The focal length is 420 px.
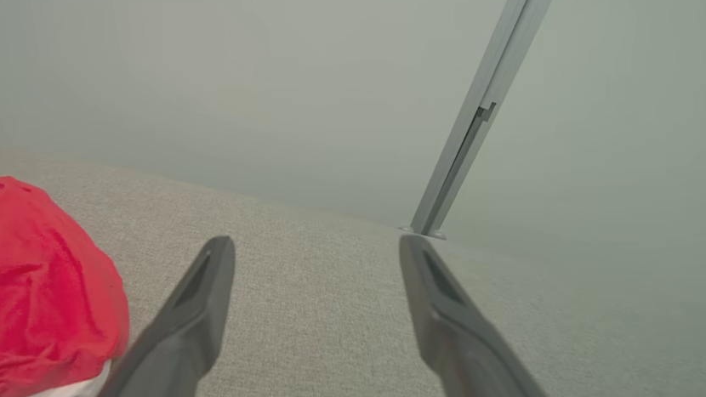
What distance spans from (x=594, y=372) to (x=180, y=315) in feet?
1.170

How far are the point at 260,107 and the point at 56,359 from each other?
1.841 feet

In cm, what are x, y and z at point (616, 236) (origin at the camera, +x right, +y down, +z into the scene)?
(54.6, 8.1, 89.4)

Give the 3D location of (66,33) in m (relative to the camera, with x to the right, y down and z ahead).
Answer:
(-0.426, -0.247, 0.599)

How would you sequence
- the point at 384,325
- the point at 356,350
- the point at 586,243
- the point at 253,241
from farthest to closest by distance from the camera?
the point at 586,243 > the point at 253,241 > the point at 384,325 > the point at 356,350

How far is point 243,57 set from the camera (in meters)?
0.649

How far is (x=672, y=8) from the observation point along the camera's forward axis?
704 millimetres

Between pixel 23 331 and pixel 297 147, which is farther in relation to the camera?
pixel 297 147

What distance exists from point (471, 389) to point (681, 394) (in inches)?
15.36

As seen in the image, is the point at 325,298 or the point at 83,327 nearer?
the point at 83,327

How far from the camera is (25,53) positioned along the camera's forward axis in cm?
60.1

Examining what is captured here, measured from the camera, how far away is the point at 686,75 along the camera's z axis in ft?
2.480

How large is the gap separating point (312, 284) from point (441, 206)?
1.782 feet

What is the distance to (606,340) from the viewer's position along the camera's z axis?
38.1 centimetres

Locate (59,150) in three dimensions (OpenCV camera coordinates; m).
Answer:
(-0.488, -0.082, 0.664)

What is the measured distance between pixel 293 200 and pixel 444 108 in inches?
12.13

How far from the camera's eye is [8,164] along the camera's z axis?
0.369 m

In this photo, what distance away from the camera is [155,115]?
0.666m

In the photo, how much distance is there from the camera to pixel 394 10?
652mm

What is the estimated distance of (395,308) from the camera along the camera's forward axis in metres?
0.322

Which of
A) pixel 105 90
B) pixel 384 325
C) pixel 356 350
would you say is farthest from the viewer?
pixel 105 90

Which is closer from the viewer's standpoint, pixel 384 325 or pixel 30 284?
pixel 30 284

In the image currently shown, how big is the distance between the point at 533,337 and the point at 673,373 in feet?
0.450
